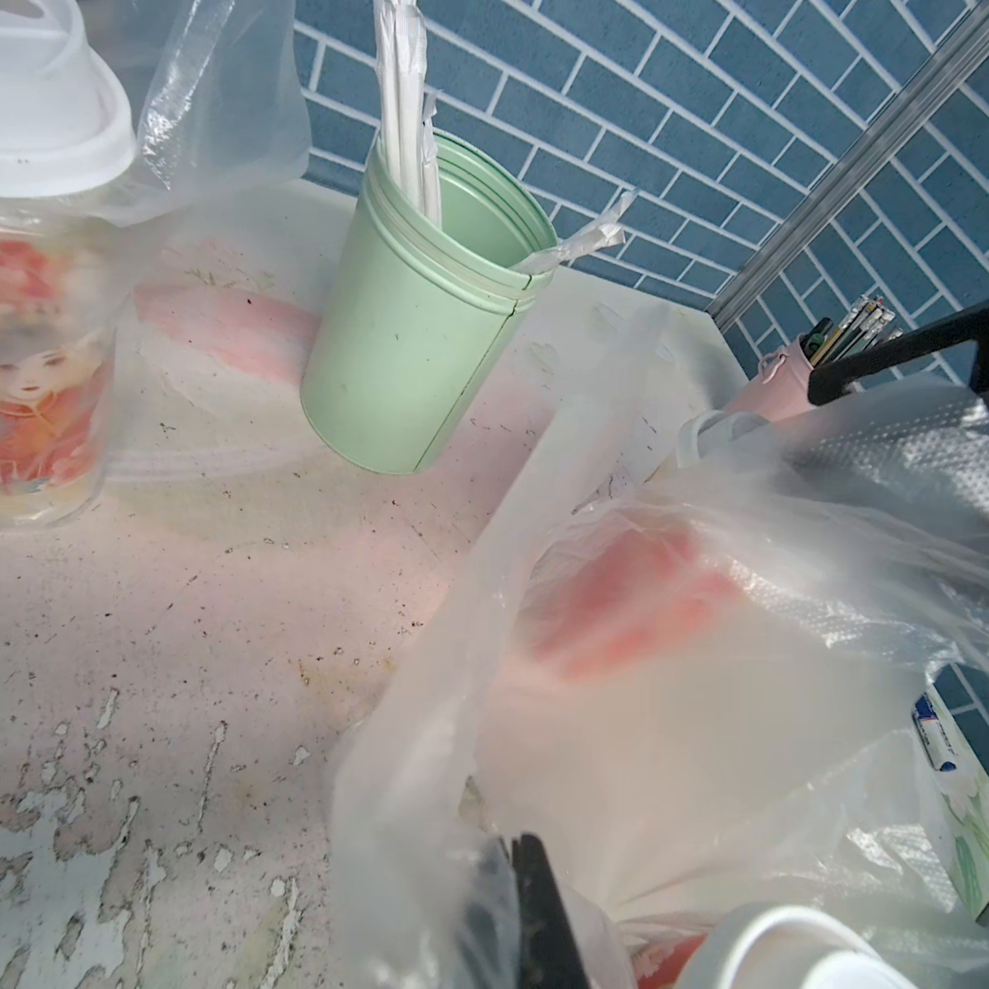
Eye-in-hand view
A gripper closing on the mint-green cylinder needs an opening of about 0.099 metres.
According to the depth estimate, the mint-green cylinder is 0.282 metres from the camera.
